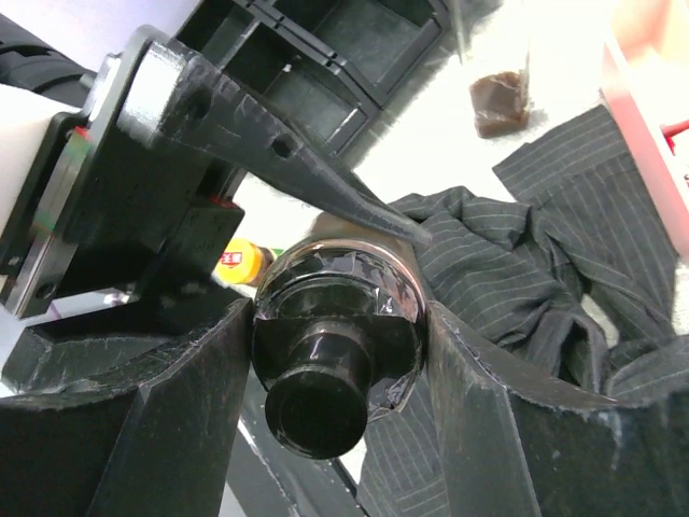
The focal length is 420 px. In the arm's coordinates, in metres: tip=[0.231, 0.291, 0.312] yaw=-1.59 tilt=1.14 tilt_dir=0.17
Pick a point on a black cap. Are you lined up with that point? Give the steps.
Black cap: pixel (323, 399)
Where the gripper would land if lowered vertically: (337, 309)
Offset right in the picture: about 0.015 m, after correcting for the viewing angle (in raw pixels, the point is left of the landing spot)
Offset up in the picture: about -0.026 m
Picture right, in the arm's axes = (cos(yaw), sin(yaw)) = (cos(-1.59), sin(-1.59)) = (-0.019, -1.000)
Picture up, in the arm's axes = (-sin(yaw), cos(yaw)) = (1.000, -0.019)
Move = offset right * picture right + offset up * picture up = 0.015 * (-0.019, -1.000) + (-0.026) * (1.000, -0.019) = (-0.026, -0.015) m
Goal = tip + move = (0.231, 0.291) + (-0.026, -0.015) = (0.205, 0.276) m
Distance to move = sqrt((-0.026)^2 + (-0.015)^2) = 0.030 m
Lined up (within 0.02 m)? 0.030 >= 0.02, so no
